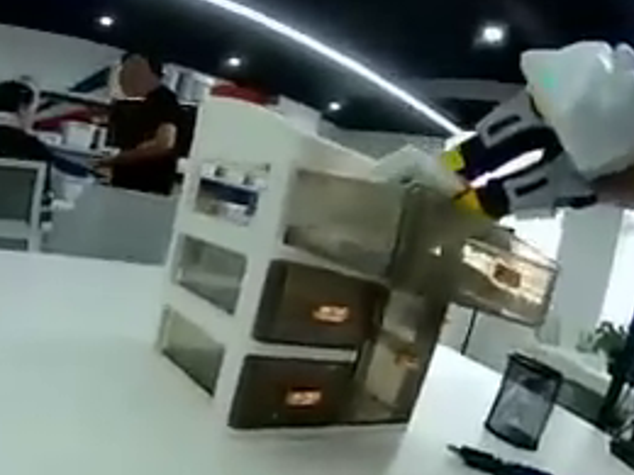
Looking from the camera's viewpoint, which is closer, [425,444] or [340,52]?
[425,444]

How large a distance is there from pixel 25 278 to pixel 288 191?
0.55 metres

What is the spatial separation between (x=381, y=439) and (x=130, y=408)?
23.5 cm

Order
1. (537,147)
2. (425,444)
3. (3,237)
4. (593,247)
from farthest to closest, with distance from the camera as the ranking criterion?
1. (593,247)
2. (3,237)
3. (425,444)
4. (537,147)

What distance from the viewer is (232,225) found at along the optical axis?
15.74 inches

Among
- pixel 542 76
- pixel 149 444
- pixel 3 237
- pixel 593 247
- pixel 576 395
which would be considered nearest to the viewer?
pixel 542 76

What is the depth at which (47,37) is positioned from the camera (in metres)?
4.67

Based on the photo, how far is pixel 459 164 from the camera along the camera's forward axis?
1.251ft

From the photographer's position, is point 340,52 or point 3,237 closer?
point 3,237

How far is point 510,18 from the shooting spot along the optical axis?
11.585 feet

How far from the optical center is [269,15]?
414.9 cm

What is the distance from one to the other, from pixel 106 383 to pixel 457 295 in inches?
11.38

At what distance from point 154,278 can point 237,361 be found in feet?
2.20

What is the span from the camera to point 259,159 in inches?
15.28

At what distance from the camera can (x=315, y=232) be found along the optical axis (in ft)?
1.13

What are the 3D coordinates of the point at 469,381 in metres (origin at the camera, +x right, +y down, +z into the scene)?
(0.283, 0.236, 0.879)

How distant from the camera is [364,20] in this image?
13.954 feet

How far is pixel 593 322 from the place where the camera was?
445.7 cm

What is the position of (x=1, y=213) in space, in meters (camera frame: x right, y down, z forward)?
(-1.374, -0.175, 1.999)

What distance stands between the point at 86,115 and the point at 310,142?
5291 mm

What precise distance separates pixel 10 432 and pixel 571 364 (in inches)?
97.02

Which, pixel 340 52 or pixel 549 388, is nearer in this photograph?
pixel 549 388

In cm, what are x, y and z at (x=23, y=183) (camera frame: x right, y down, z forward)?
(-125.2, -29.7, 200.8)
